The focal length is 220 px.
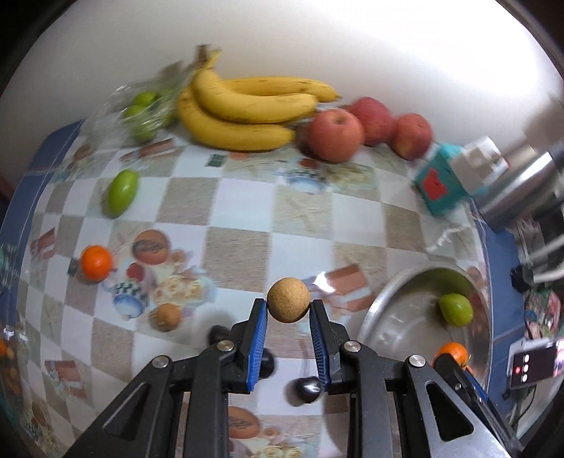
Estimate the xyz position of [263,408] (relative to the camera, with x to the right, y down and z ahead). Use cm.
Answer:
(-2.1, 15.4, 16.5)

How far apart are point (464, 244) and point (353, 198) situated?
0.21m

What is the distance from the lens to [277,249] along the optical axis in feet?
0.72

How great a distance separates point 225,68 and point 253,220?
26.8cm

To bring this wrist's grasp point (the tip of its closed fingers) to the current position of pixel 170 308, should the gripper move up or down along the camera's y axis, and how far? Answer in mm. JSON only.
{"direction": "down", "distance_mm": 20}

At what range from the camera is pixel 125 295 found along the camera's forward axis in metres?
0.18

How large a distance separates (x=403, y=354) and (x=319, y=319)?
0.570 ft

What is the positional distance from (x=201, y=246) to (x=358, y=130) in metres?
0.23

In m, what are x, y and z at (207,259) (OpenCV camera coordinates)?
(-0.079, 0.012, 0.207)

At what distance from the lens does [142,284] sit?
191 millimetres

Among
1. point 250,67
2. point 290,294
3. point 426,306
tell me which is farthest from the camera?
point 250,67

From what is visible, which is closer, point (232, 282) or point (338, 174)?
point (232, 282)

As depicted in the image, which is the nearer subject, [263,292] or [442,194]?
[263,292]

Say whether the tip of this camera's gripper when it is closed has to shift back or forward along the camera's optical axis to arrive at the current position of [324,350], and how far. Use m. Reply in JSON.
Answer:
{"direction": "back", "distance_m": 0.051}

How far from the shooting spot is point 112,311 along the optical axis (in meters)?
0.17

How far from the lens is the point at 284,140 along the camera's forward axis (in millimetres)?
247

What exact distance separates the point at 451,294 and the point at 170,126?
46.6 centimetres

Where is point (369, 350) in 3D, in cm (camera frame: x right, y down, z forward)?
(3.3, 4.1, 7.4)

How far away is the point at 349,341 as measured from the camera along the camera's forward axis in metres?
0.08

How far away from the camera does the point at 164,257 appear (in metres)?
0.20

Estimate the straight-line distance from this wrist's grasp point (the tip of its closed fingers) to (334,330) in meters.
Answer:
0.04

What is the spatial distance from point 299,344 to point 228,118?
0.27 m

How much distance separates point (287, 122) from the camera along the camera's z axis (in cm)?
24.6

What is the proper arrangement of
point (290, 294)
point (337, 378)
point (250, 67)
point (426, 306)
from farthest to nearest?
point (250, 67), point (426, 306), point (290, 294), point (337, 378)

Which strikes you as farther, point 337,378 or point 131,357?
point 131,357

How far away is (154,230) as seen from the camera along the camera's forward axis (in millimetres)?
210

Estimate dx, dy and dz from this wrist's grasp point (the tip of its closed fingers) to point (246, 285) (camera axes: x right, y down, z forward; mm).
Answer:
(-37, 1, 73)
